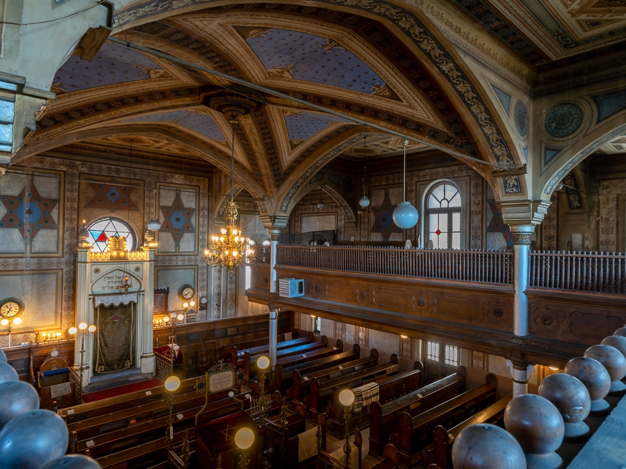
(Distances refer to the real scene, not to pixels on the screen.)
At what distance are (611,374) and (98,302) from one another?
13527 mm

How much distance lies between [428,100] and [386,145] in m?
5.71

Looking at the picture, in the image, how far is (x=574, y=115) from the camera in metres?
6.56

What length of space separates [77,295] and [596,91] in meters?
13.5

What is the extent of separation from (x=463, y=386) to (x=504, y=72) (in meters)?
8.39

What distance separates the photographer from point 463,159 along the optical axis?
7.29 m

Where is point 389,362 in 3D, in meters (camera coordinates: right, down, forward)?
(2.34, 3.87, 12.19)

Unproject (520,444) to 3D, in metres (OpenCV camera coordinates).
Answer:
(0.41, 0.41, 0.78)

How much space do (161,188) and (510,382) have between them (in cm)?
1250

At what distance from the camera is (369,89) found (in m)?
6.83

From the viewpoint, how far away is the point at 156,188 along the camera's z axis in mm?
14281

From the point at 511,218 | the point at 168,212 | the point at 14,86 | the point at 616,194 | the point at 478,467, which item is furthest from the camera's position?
the point at 168,212

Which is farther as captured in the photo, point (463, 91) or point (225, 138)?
point (225, 138)

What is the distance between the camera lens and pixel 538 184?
22.6 ft

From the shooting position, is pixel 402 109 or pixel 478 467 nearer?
pixel 478 467

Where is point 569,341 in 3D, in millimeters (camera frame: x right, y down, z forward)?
(4131, 1716, 6374)

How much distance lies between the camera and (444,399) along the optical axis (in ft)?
32.5

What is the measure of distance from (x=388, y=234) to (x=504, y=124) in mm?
7710

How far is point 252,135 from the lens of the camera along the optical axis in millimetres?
9952

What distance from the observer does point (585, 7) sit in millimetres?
5113

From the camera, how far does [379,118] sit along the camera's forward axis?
7.43m

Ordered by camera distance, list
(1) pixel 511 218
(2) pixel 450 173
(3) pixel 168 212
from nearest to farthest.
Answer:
(1) pixel 511 218
(2) pixel 450 173
(3) pixel 168 212

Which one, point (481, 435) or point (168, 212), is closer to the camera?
point (481, 435)
